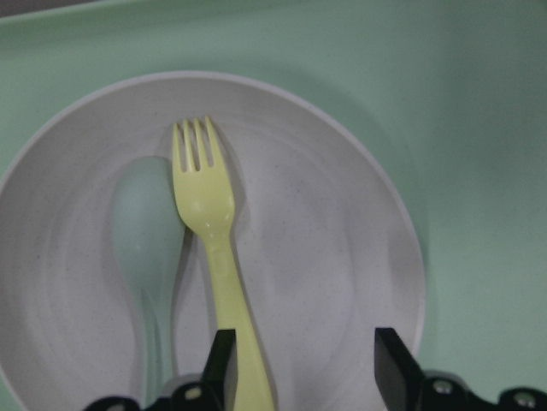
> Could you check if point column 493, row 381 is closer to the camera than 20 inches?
Yes
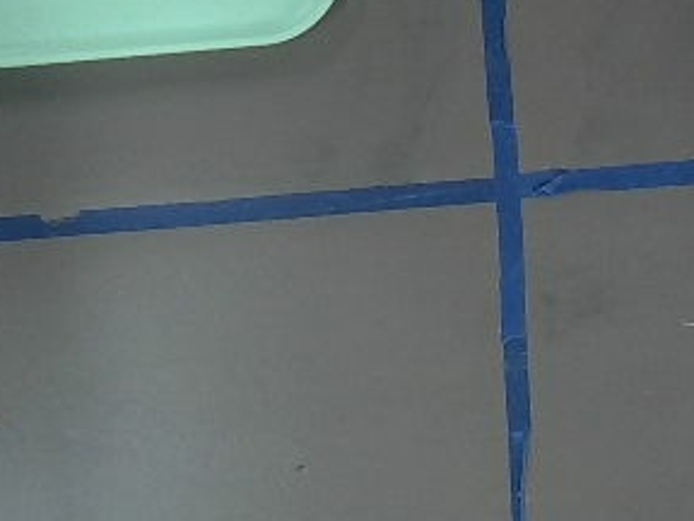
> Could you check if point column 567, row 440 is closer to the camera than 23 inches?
Yes
